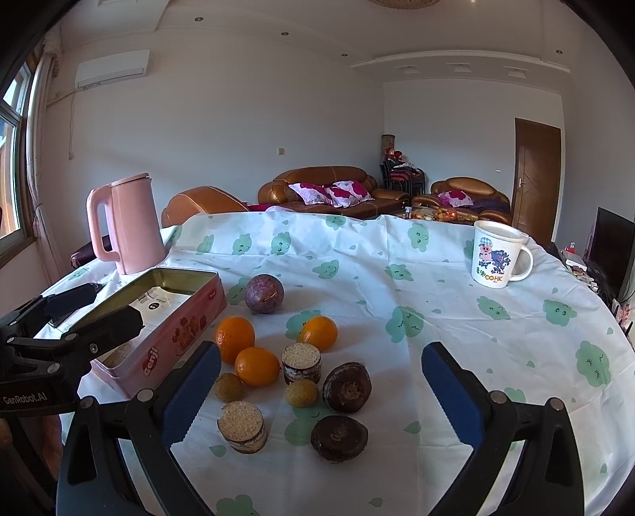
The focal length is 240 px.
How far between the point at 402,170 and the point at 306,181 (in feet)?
6.353

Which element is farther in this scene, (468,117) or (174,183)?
(468,117)

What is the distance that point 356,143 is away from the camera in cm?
375.4

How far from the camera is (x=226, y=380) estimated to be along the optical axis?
179 mm

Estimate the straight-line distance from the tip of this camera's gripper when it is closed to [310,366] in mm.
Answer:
73

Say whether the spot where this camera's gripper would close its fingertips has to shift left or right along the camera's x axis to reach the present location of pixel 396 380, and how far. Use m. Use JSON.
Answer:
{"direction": "right", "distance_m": 0.068}

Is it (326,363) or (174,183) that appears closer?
(326,363)

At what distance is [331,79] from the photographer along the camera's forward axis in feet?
9.673

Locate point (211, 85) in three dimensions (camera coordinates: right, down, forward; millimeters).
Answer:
(-1199, -2065, 1878)

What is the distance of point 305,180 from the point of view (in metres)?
2.917

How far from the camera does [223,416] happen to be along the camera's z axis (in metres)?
0.141

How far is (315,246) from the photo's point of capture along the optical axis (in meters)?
0.495

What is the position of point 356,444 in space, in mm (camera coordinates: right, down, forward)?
(24, 113, 131)

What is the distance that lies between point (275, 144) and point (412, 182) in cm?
237.7

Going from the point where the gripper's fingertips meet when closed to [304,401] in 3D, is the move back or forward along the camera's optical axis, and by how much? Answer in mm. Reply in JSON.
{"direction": "forward", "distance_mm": 42}

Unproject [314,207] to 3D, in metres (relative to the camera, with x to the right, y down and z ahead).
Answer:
(-0.057, -0.666, 2.410)

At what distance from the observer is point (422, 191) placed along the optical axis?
399.8 cm

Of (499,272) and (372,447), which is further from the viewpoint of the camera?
(499,272)

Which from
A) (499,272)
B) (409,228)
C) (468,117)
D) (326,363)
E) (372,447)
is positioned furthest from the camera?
(468,117)

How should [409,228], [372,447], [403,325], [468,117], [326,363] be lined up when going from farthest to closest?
[468,117]
[409,228]
[403,325]
[326,363]
[372,447]

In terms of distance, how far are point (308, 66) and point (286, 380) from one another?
3.914 meters

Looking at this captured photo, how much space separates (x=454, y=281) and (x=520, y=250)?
13.6 cm

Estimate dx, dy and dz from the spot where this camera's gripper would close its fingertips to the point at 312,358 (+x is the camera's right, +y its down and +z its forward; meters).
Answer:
(-0.008, 0.036, 0.069)

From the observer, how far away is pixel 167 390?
0.213 ft

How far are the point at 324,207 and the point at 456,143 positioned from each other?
9.577 ft

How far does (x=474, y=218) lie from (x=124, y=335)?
315.4 cm

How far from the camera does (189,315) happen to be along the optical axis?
24.6 centimetres
